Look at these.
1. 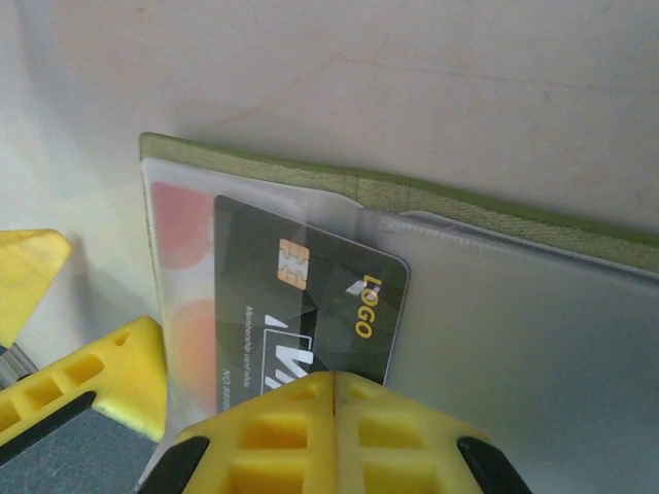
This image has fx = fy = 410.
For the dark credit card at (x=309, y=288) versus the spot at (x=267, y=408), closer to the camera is the spot at (x=267, y=408).
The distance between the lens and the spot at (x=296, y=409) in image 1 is 2.9 inches.
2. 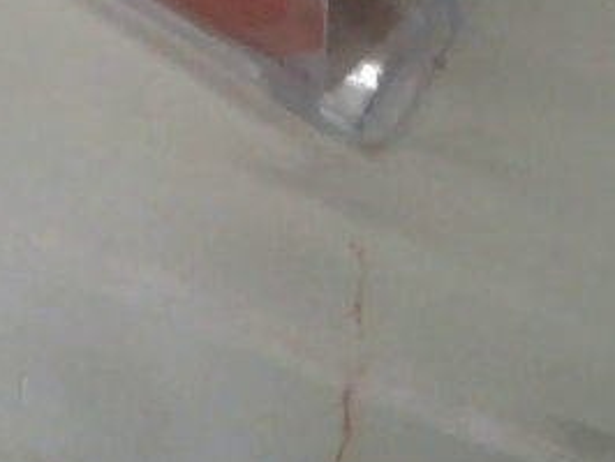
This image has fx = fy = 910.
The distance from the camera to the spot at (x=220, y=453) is 6.2 inches.
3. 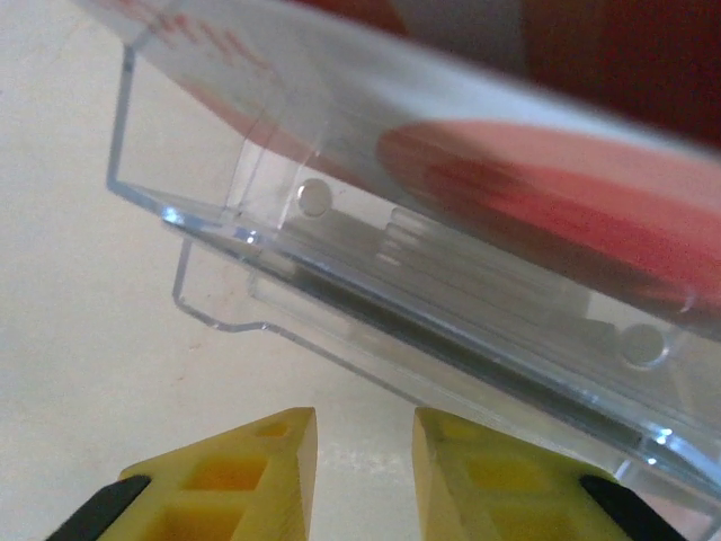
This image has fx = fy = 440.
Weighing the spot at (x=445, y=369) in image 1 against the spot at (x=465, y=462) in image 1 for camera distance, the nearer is the spot at (x=465, y=462) in image 1.
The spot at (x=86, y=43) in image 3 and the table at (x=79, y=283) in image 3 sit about 2.7 inches from each other.
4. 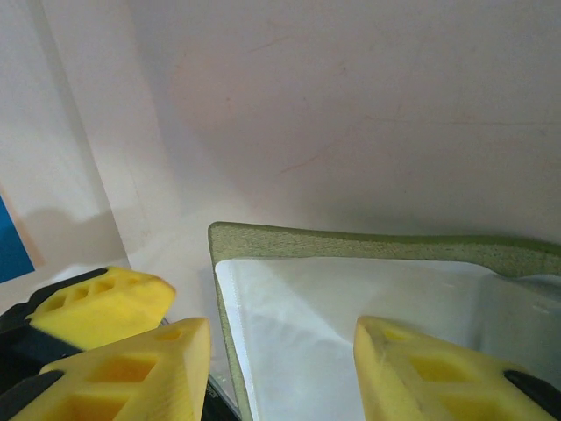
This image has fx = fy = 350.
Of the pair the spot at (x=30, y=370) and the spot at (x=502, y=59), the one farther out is the spot at (x=30, y=370).
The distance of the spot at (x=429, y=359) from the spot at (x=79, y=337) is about 6.4 inches.
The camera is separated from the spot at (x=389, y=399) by 2.7 inches.
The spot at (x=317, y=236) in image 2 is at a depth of 5.7 inches.
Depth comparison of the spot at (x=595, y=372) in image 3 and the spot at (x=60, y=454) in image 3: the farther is the spot at (x=60, y=454) in image 3.
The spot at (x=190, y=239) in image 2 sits 5.9 inches from the camera.
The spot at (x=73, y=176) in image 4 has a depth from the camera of 21.1 inches.
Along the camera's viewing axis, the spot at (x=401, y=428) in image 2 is 5.8 inches out.
